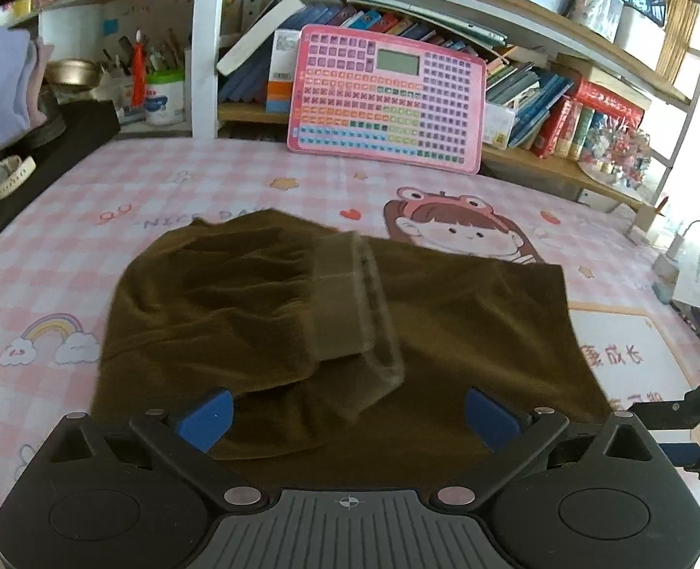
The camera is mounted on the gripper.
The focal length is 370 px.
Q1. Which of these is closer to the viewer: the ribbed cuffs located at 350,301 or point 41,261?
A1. The ribbed cuffs located at 350,301.

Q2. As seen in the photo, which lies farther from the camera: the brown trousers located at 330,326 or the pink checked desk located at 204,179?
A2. The pink checked desk.

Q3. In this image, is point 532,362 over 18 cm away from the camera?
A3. Yep.

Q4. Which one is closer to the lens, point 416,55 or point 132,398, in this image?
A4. Point 132,398.

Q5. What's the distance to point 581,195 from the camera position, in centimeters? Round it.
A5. 65 cm.

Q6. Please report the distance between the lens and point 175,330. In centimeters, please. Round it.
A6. 18 cm.

